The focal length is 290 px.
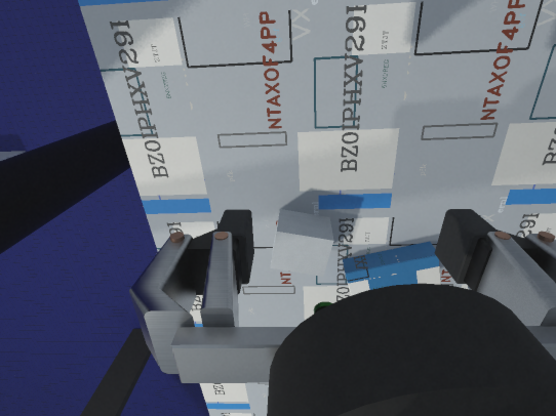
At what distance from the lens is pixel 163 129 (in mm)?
241

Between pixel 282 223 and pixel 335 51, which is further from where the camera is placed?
pixel 282 223

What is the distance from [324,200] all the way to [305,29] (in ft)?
0.44

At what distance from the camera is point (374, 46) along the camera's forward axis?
201mm

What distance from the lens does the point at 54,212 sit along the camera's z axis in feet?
1.28

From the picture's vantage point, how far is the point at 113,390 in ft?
4.06

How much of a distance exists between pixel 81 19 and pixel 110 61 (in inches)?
35.97

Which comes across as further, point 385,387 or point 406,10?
point 406,10

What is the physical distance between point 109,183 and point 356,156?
1.14 meters

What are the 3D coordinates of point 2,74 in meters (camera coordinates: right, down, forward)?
(-0.886, -0.433, 0.966)

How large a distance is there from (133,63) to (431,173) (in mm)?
252

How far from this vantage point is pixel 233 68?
0.21m

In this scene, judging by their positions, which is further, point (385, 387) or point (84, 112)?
point (84, 112)

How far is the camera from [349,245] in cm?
28.2

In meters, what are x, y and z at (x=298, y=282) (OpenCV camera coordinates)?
(0.022, 0.079, 0.309)

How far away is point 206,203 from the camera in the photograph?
0.890 feet

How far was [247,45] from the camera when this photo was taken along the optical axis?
0.680 feet

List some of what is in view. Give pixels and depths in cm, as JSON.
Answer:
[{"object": "box", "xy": [393, 267], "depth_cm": 26.4}]
